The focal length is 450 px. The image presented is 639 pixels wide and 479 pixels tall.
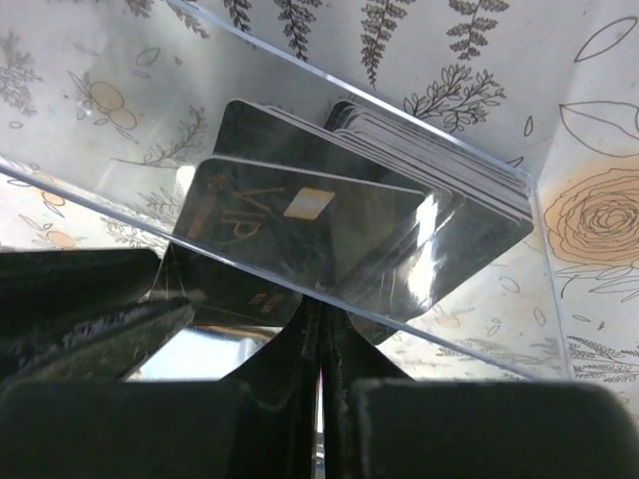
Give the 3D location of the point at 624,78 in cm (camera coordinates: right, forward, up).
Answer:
(6.8, 10.0, 3.6)

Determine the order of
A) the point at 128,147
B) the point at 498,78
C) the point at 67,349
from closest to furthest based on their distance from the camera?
the point at 67,349
the point at 498,78
the point at 128,147

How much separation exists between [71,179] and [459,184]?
136 millimetres

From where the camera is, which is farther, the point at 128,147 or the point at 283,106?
the point at 128,147

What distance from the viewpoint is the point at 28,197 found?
18.0 cm

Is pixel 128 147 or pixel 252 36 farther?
pixel 128 147

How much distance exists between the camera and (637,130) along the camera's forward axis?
0.355ft

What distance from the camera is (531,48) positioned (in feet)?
0.32

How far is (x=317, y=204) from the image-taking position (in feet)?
0.37

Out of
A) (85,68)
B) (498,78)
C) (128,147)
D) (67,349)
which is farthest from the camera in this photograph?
(128,147)

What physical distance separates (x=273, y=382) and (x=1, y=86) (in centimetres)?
13.0

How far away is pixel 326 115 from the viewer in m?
0.12

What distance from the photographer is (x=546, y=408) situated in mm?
32

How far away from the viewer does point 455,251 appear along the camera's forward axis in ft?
0.40

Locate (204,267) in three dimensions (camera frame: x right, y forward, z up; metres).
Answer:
(-0.032, 0.127, -0.008)

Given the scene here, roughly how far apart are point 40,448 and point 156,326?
2.97 inches

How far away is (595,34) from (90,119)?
138 millimetres

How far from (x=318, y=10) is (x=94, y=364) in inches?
3.56

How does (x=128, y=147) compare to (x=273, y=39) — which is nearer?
(x=273, y=39)

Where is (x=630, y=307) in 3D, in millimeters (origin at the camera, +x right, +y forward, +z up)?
(111, 158, -24)

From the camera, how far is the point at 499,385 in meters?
0.03

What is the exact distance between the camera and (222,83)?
0.12 meters
